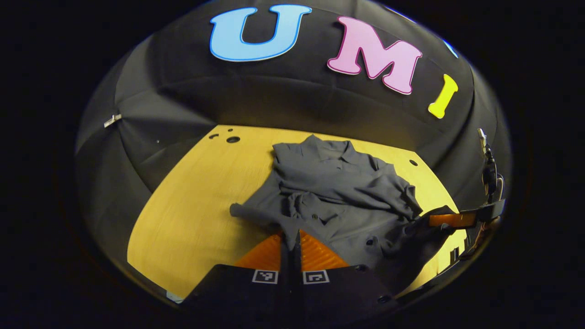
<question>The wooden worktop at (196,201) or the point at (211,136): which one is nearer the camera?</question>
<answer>wooden worktop at (196,201)</answer>
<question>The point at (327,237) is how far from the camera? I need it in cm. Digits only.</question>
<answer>23</answer>
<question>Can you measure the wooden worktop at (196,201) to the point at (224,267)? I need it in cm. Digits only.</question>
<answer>27</answer>
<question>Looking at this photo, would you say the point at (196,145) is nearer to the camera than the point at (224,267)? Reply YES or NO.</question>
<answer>NO</answer>
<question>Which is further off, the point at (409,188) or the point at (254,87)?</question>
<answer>point at (254,87)</answer>
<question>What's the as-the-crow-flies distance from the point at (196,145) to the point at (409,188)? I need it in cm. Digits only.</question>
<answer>71</answer>
